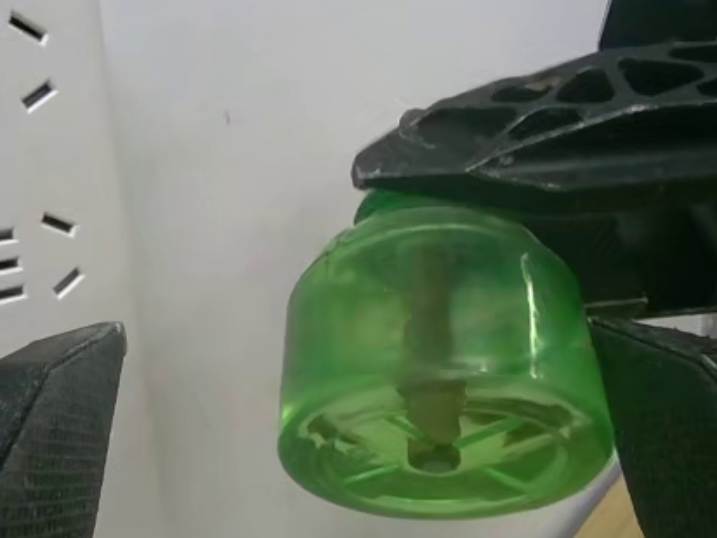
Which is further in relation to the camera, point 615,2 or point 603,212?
point 615,2

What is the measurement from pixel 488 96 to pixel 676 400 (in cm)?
4.9

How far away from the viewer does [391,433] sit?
95 mm

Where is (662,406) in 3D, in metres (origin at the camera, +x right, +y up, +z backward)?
(0.037, -0.017, -0.085)

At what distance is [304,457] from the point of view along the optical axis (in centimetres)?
9.7

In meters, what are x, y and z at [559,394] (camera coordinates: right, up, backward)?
(0.025, -0.016, -0.086)

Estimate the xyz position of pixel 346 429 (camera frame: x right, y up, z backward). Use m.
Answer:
(-0.002, -0.022, -0.094)

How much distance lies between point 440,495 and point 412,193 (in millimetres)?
46

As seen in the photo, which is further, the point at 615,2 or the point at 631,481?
the point at 615,2

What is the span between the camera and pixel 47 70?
14.4cm

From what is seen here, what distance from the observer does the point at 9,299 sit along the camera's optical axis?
0.475 ft

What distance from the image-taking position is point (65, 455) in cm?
7.4

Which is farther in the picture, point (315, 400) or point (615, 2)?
point (615, 2)

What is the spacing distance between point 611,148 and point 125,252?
11.6 cm

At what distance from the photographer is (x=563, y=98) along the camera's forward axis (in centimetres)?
10.1

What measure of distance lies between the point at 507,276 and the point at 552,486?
3.4 cm

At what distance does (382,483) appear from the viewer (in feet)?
0.337

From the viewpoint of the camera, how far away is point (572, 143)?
0.095 meters

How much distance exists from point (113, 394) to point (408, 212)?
0.164 ft

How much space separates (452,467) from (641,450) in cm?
2.6

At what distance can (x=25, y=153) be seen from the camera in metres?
0.143
